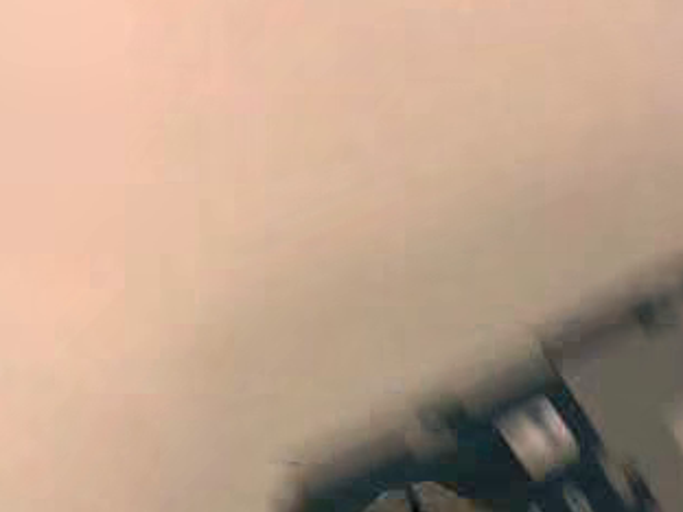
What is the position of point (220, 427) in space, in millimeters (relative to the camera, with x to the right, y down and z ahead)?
(-52, 75, 406)

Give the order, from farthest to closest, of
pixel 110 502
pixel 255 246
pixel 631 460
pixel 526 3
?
pixel 526 3 > pixel 255 246 > pixel 110 502 > pixel 631 460

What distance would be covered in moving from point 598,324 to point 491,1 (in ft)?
0.78

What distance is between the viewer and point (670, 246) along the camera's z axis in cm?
46.2

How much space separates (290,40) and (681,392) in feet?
0.89

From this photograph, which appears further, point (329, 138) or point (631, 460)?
point (329, 138)

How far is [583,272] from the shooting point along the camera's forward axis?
452 mm

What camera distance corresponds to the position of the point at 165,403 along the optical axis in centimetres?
41.0

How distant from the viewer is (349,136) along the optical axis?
1.564 feet

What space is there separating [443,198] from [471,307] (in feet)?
0.19

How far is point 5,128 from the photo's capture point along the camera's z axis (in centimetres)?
46.6

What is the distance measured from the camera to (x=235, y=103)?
481 millimetres

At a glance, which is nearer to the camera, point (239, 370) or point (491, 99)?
point (239, 370)

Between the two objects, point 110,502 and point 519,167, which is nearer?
point 110,502

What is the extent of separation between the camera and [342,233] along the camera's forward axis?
45.3 centimetres

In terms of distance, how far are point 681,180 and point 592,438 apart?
0.20 metres

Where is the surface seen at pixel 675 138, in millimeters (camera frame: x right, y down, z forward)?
(170, -59, 490)

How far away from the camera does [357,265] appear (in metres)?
0.45

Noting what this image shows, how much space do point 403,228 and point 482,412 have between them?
147 millimetres

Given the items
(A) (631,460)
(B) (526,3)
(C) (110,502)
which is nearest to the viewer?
(A) (631,460)

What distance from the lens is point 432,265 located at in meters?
0.45

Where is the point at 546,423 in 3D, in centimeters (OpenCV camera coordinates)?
(7.2, 5.9, 32.7)

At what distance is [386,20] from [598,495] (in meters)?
0.29
